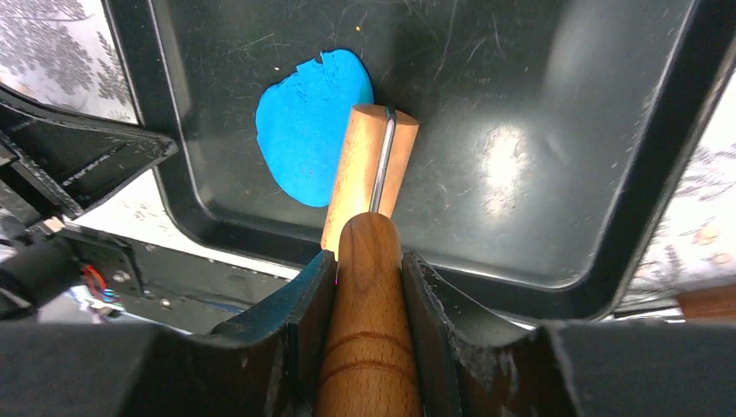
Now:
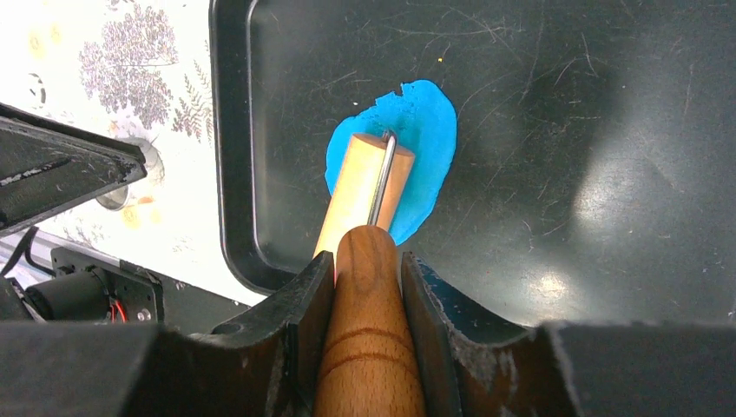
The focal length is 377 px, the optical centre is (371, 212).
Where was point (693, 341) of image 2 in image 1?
on the gripper
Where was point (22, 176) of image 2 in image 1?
moved
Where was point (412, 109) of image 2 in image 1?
[334, 79]
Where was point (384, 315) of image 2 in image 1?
moved
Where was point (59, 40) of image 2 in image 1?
out of view
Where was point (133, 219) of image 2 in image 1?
hidden
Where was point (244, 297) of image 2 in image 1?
[196, 246]
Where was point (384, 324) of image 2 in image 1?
moved
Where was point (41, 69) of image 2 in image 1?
out of view
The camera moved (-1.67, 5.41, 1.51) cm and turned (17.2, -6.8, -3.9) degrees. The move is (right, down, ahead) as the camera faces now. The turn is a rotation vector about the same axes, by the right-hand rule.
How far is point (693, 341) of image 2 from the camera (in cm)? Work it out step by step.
Match in image 1: it moves with the camera, so can't triangulate
Depth ≈ 3.3 cm
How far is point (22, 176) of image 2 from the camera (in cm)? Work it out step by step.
Match in image 1: it moved, so can't triangulate
Depth ≈ 19.0 cm
